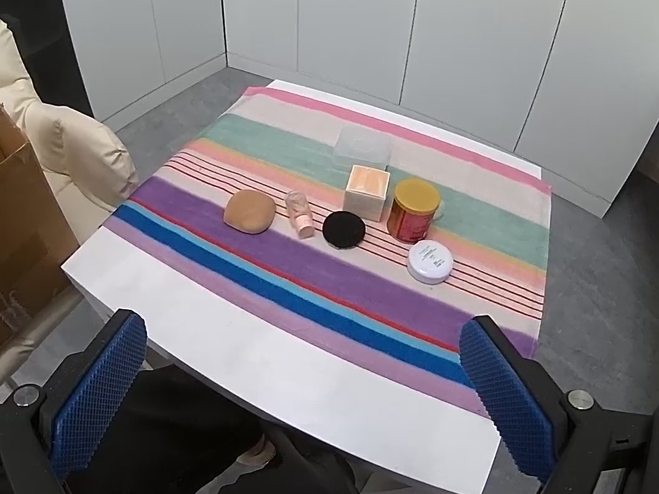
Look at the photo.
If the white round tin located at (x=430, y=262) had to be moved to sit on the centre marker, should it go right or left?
left

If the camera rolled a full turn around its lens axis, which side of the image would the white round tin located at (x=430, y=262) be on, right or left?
right

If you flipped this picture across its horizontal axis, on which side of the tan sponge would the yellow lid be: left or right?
right

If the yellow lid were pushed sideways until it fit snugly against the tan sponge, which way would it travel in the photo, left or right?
left

